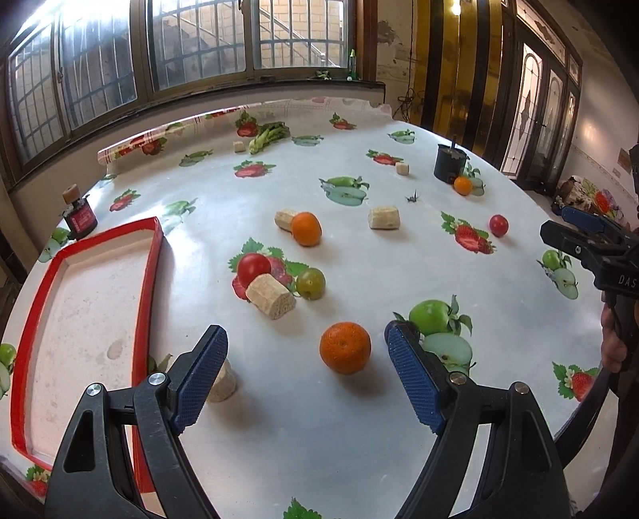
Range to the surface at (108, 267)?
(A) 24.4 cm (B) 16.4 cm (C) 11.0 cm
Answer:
(A) 24.4 cm
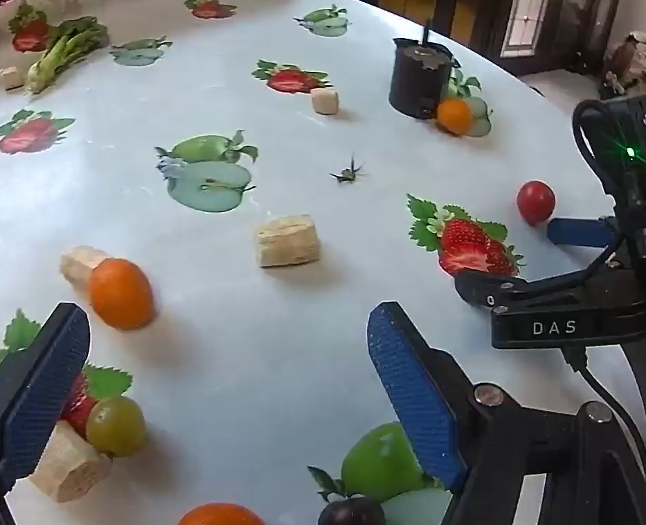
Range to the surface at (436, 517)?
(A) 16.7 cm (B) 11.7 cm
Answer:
(A) 16.7 cm
